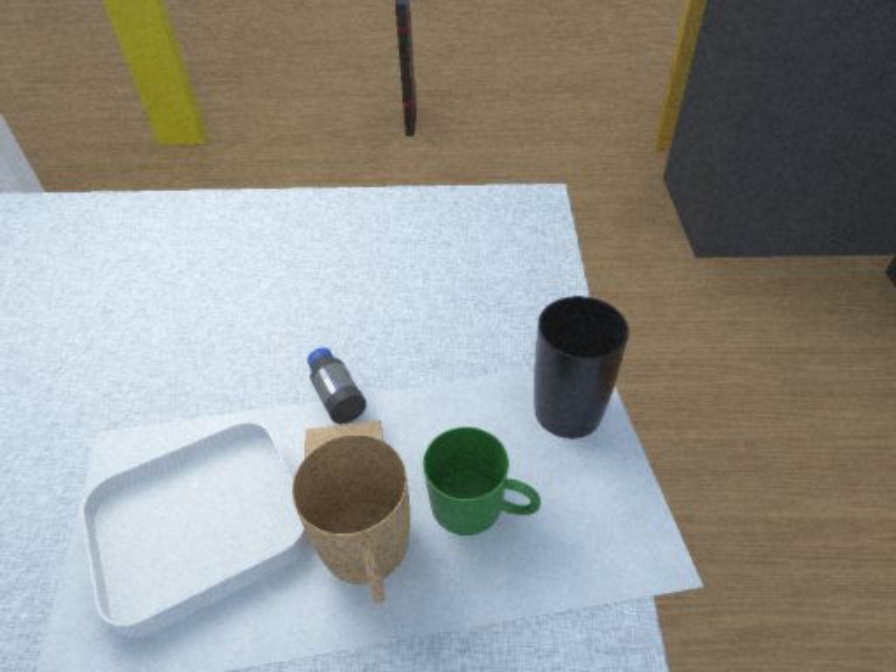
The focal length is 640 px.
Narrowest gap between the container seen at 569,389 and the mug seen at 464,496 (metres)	0.078 metres
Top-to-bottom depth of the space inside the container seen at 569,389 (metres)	0.131 metres
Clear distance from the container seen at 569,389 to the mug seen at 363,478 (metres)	0.170 metres
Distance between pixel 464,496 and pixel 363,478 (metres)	0.104 metres
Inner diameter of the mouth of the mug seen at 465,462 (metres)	0.076 metres
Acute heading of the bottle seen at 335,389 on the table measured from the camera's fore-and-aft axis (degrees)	27°
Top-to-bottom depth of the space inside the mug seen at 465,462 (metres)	0.069 metres
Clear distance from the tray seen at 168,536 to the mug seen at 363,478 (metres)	0.008 metres
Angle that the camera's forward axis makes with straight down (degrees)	44°
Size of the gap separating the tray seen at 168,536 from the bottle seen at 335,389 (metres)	0.062 metres
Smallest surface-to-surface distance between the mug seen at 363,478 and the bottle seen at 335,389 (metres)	0.094 metres
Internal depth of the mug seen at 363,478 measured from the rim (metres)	0.106 metres
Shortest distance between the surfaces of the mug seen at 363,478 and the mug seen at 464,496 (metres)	0.019 metres
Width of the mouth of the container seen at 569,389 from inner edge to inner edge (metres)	0.081 metres
